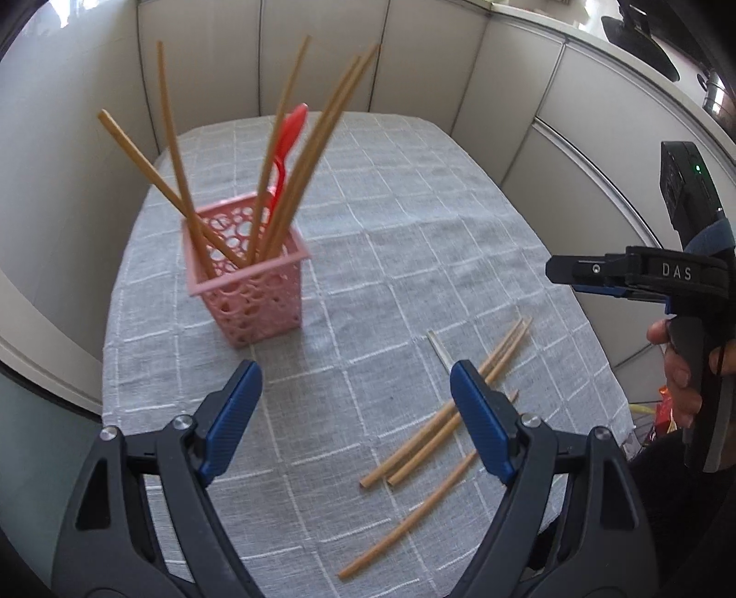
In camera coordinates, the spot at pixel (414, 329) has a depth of 261 mm.
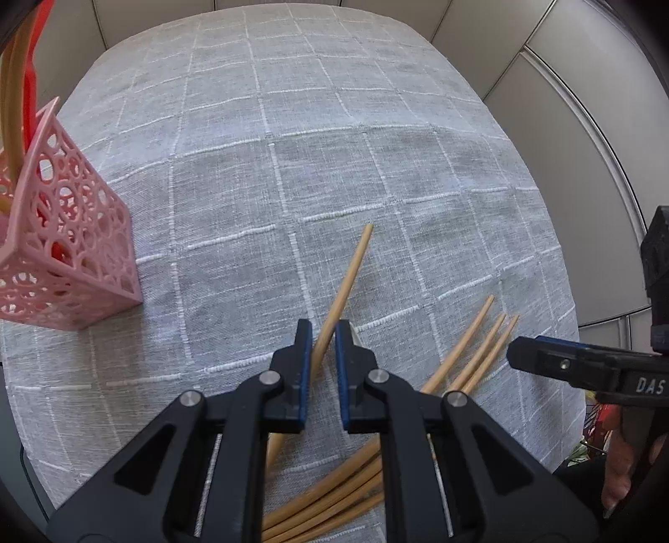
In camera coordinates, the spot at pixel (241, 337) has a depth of 125 mm.
